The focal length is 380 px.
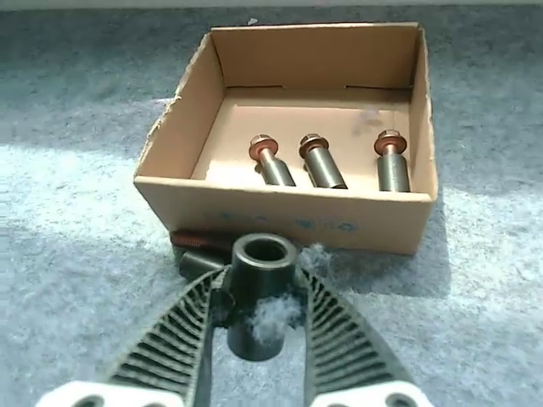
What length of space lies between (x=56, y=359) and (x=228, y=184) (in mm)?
131

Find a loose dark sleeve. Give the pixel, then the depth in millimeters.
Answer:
[201,264], 210 millimeters

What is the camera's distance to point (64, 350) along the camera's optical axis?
20.5 cm

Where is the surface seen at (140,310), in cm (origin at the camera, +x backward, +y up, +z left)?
(-21.3, -5.9, 7.8)

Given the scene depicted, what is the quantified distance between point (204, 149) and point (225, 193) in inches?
3.85

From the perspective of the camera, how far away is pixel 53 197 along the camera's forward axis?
27.5cm

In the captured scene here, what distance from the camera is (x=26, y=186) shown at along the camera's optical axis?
0.937 ft

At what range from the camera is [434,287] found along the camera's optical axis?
20.1 centimetres

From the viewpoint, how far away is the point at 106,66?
376 millimetres

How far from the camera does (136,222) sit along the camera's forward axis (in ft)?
0.83

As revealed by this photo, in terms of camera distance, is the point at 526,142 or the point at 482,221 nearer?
the point at 482,221

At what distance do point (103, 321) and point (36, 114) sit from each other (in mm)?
228

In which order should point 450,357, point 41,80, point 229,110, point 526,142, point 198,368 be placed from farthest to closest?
1. point 41,80
2. point 229,110
3. point 526,142
4. point 450,357
5. point 198,368

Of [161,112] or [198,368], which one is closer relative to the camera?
[198,368]

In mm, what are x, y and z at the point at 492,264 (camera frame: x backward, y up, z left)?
(-204, -32, -112)

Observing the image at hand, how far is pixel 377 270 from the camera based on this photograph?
0.689 feet

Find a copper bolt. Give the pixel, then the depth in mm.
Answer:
(199,242), 226 mm

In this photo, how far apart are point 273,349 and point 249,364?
8.5cm

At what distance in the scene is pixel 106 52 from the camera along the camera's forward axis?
0.39 meters
